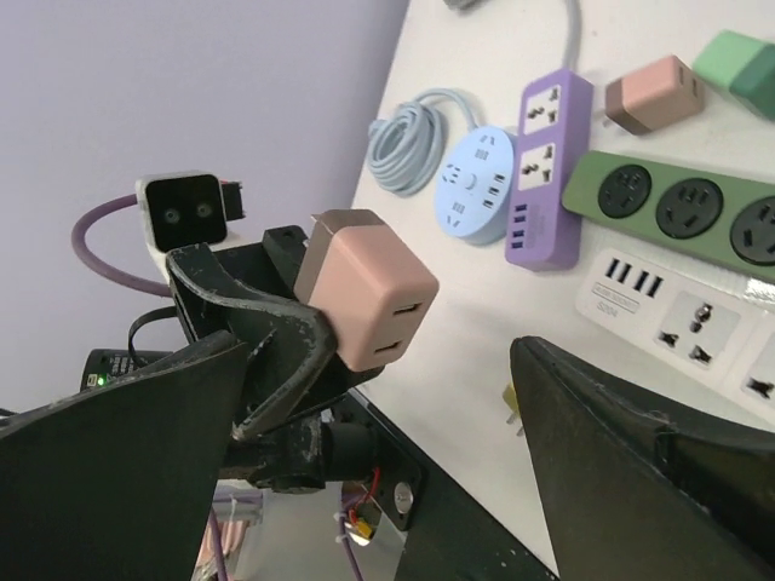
If a ripple spread out evenly in all directions from the camera, which object would it pass second, the green power strip located at [709, 217] or the round blue socket hub?
the round blue socket hub
If the round blue socket hub is struck on the side facing toward the teal plug, which way does it get knocked from the camera's view, left or right?
left
In the camera image, which one lacks the other on its right side: the round blue socket hub or the teal plug?
the teal plug
If the gripper slid straight sideways into the green power strip located at [709, 217], which side of the green power strip located at [709, 217], as the camera sees it, would not take the hit, right or left?
right
